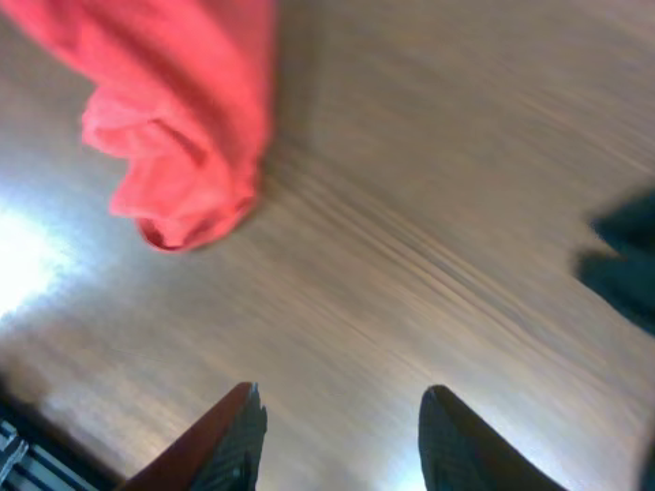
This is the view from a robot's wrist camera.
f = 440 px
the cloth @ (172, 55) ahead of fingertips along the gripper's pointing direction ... 12in
